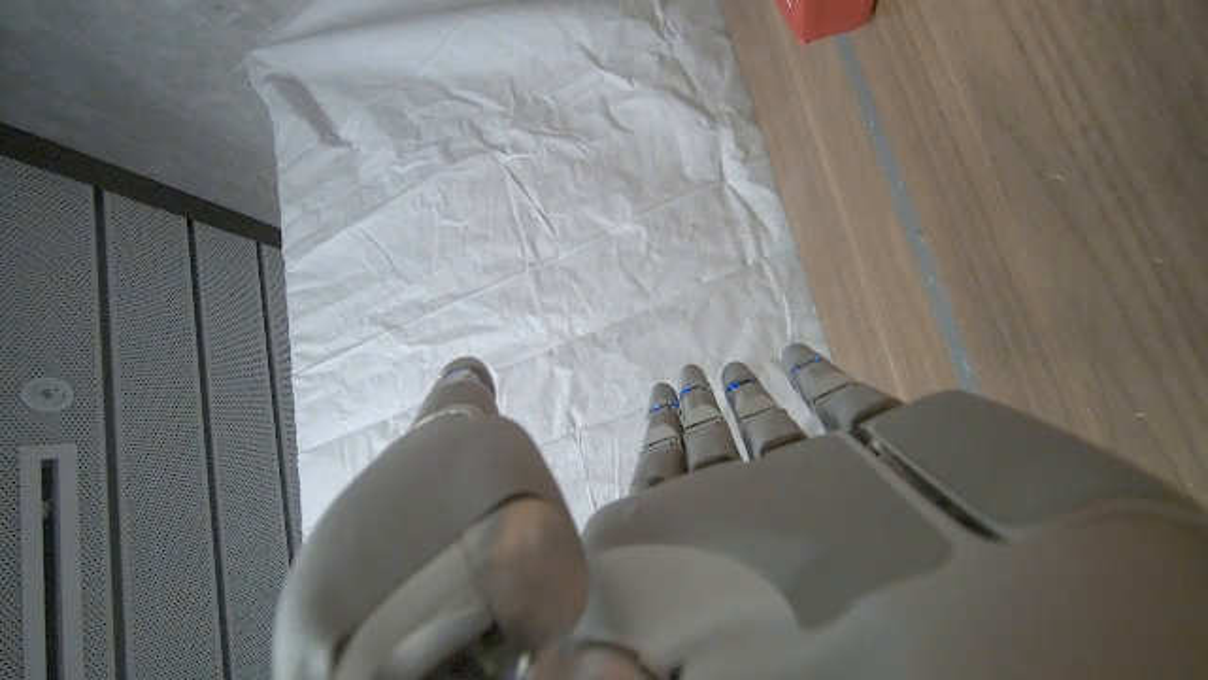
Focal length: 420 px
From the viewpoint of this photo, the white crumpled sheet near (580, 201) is 61.3cm away.
